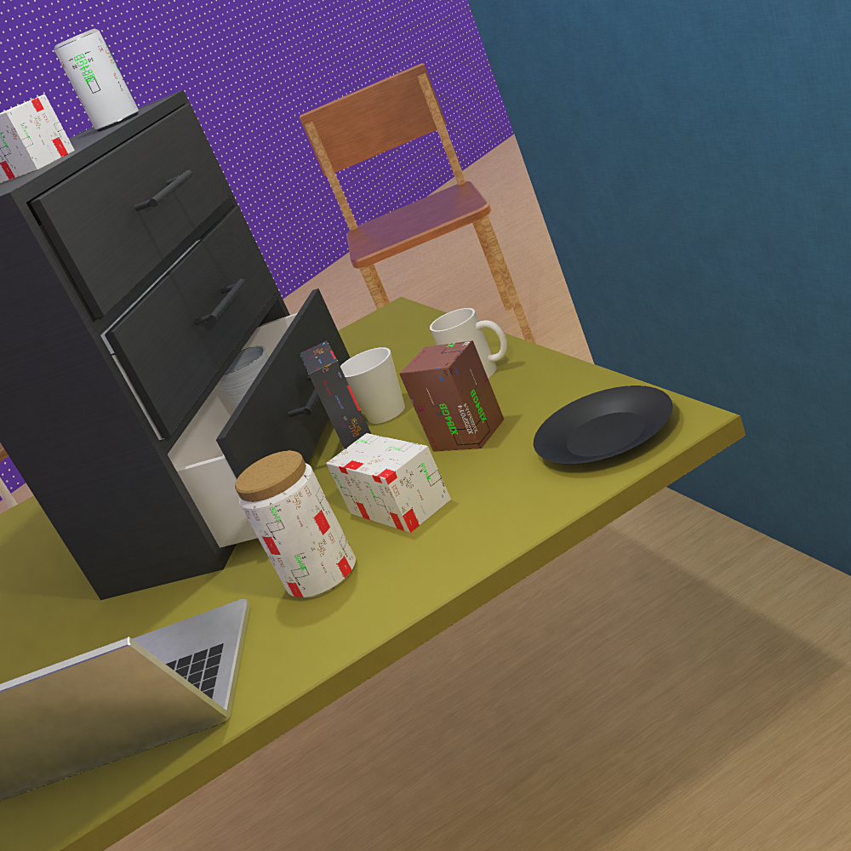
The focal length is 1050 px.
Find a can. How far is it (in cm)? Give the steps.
Pixel: (96, 80)
Endpoints: (75, 90), (118, 69)
Apparent size = sqrt((118 - 75)^2 + (90 - 69)^2) = 48 px
True size ≈ 6.4 cm
Distance from the camera = focal length * true size / apparent size = 1050 * 6.4 / 48 = 140.0 cm
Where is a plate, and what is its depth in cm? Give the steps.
Pixel: (602, 425)
Endpoints: (534, 447), (672, 401)
Apparent size = sqrt((672 - 534)^2 + (447 - 401)^2) = 145 px
True size ≈ 16.9 cm
Distance from the camera = focal length * true size / apparent size = 1050 * 16.9 / 145 = 122.4 cm
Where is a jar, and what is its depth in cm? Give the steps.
Pixel: (295, 524)
Endpoints: (262, 458), (328, 591)
Apparent size = sqrt((328 - 262)^2 + (591 - 458)^2) = 148 px
True size ≈ 16.6 cm
Distance from the camera = focal length * true size / apparent size = 1050 * 16.6 / 148 = 117.8 cm
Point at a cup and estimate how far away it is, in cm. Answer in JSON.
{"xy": [374, 385], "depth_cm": 150.1}
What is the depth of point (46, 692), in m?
0.92
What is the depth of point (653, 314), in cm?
194.2
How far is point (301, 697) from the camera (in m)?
1.03
